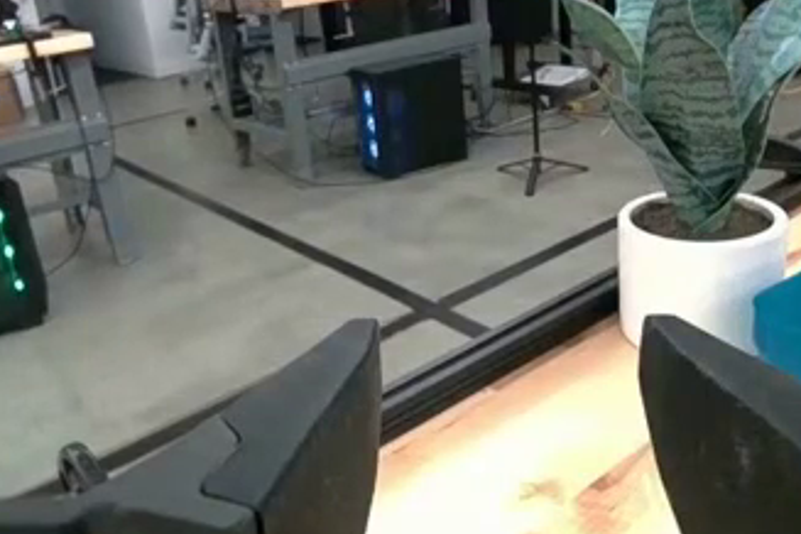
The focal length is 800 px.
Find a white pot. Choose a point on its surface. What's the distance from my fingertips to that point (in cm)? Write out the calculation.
Where the fingertips would meet: at (520, 355), depth ≈ 11.0 cm
White pot: at (694, 280), depth ≈ 43.4 cm
Forward = object depth - fingertip depth = 43.4 - 11.0 = 32.4 cm
Right of the fingertips ≈ 12.6 cm
Down from the fingertips ≈ 1.6 cm
Total distance = √(forward² + right² + down²) = √(32.4² + 12.6² + 1.6²) = 34.8 cm
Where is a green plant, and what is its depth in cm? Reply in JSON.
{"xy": [704, 62], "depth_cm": 37.5}
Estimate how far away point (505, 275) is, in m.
2.589
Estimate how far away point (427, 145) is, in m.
3.792
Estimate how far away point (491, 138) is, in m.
4.125
